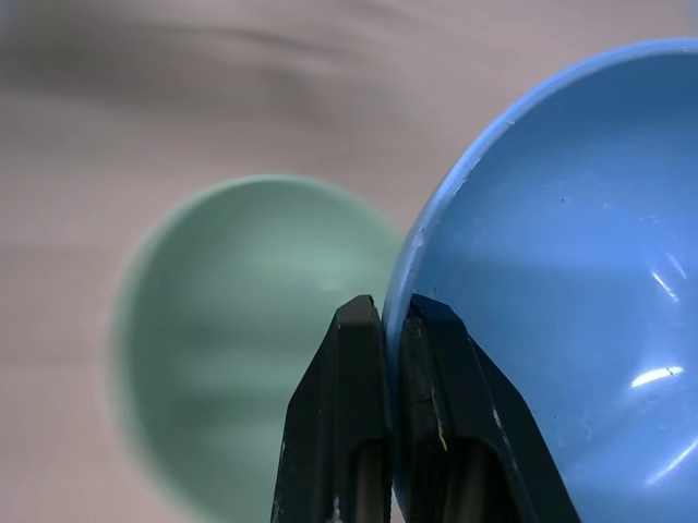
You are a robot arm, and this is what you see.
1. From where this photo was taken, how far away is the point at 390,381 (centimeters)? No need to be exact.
7 centimeters
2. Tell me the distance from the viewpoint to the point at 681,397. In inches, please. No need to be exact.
5 inches
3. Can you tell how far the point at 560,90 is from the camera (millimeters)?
79 millimeters
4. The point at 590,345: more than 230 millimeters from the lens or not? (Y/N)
N
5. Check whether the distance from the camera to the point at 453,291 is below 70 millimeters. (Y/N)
N
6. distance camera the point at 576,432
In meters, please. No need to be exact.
0.13 meters
